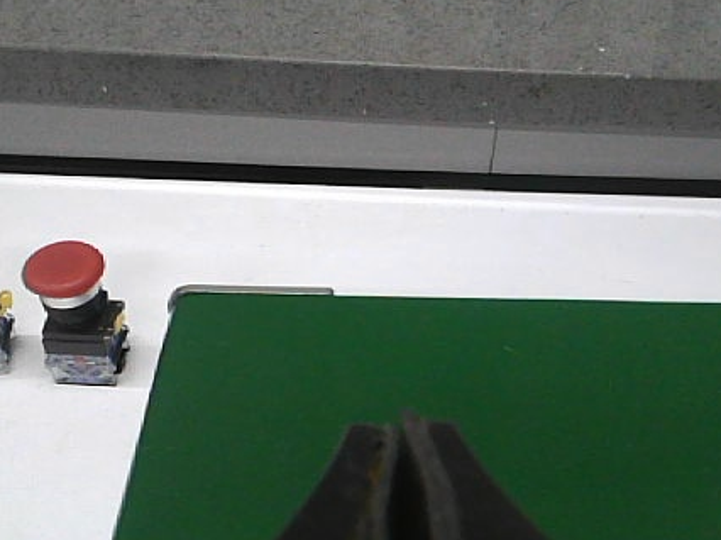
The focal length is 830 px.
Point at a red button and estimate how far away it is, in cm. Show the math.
Pixel: (63, 270)
Endpoints: (24, 270), (104, 270)
Size in pixels = 104 - 24 = 80 px
Real size ≈ 3.7 cm
Distance from the camera = focal length · real size / size in pixels = 830 · 3.7 / 80 = 38.4 cm
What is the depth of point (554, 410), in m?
0.360
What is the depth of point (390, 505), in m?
0.100
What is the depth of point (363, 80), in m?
0.528
